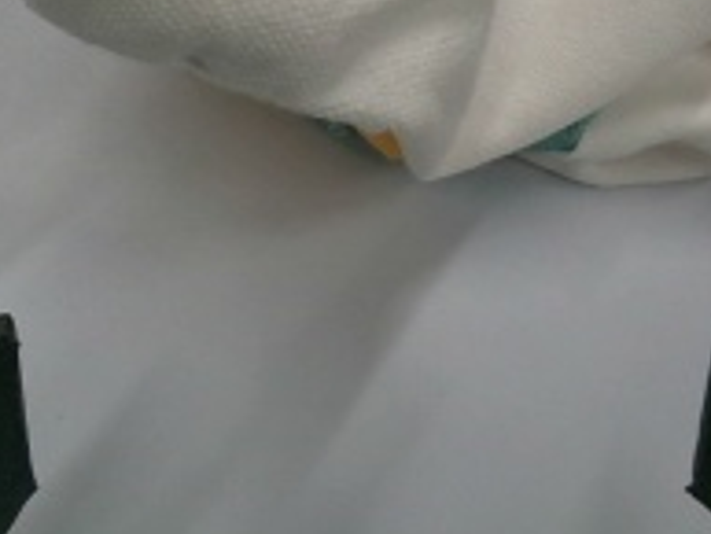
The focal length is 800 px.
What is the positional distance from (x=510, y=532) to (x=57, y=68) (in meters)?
0.13

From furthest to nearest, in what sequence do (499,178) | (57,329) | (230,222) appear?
(499,178) → (230,222) → (57,329)

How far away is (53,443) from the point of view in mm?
128

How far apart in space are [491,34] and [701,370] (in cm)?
9.3

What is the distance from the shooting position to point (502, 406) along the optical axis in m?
0.16

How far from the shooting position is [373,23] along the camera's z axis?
0.293 feet

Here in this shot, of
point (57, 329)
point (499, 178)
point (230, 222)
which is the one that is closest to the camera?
point (57, 329)

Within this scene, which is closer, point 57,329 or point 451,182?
point 57,329

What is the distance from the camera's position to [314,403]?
0.15 m

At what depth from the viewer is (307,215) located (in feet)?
0.55

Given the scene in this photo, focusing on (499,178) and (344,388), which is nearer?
(344,388)

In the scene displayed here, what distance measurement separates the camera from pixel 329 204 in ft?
0.56

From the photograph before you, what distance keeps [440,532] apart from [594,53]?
87 millimetres

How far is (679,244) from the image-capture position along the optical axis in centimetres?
19.8

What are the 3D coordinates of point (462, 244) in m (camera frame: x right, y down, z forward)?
(0.023, -0.005, 0.177)

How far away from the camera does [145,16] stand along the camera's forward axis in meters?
0.08

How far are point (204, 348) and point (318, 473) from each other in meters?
0.03

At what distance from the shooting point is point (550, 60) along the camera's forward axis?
139 mm

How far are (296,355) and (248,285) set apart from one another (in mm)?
17

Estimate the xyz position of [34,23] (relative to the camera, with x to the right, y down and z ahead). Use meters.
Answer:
(-0.069, -0.052, 0.169)

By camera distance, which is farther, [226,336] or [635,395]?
[635,395]

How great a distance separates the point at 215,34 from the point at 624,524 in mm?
123

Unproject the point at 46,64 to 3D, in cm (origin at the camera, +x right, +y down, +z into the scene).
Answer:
(-6.5, -4.3, 16.5)
